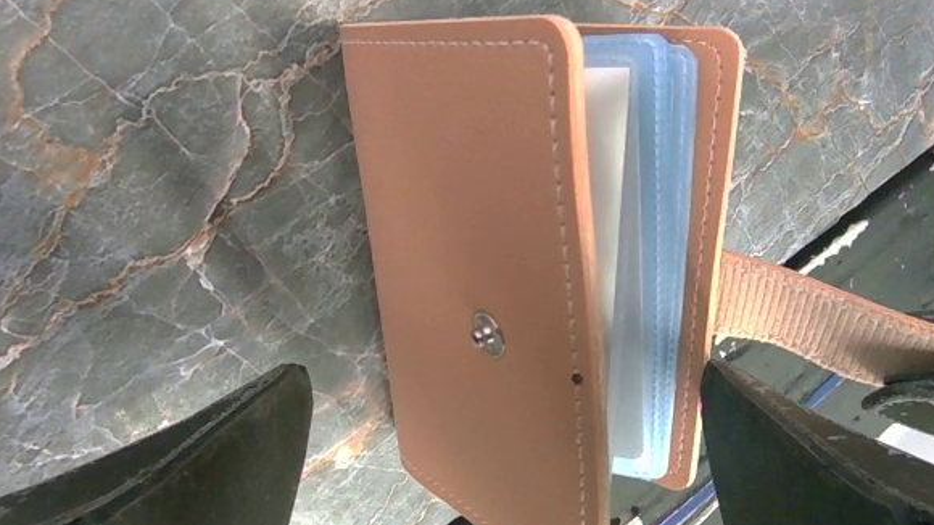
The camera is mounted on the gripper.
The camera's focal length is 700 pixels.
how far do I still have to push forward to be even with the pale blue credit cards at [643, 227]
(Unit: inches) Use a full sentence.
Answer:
Along the gripper's pointing direction, the pale blue credit cards at [643, 227] lies ahead of the fingertips by 0.4 in.
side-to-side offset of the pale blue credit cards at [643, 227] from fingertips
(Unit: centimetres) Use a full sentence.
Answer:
To line the gripper up with the pale blue credit cards at [643, 227], it needs to move 2.6 cm right.
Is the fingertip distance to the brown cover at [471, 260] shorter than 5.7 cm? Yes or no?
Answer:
Yes.
